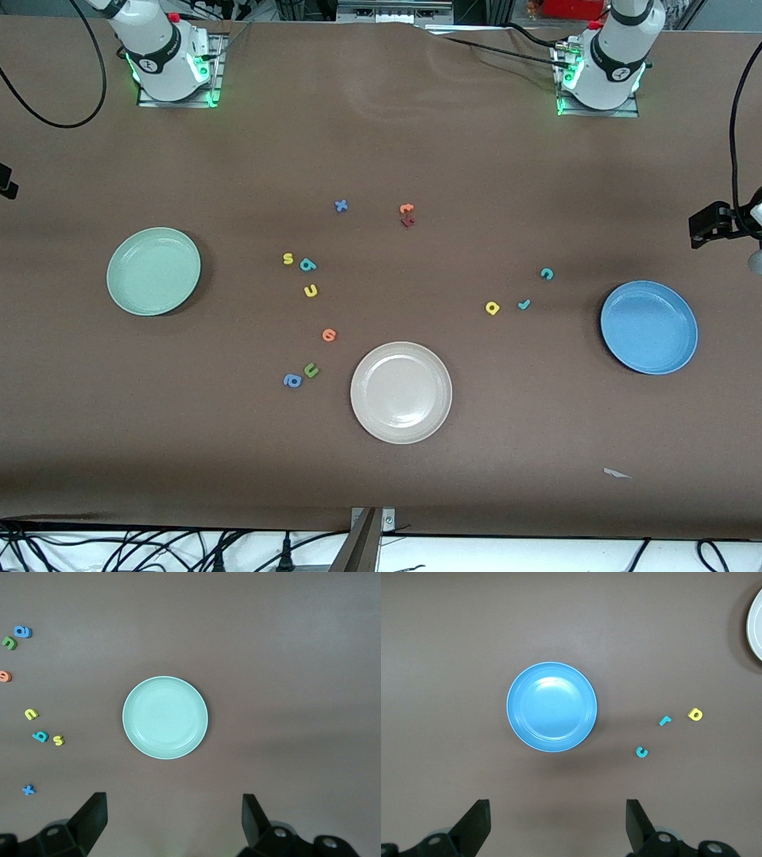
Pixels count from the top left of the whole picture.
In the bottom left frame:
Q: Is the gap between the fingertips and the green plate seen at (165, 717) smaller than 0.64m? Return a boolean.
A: True
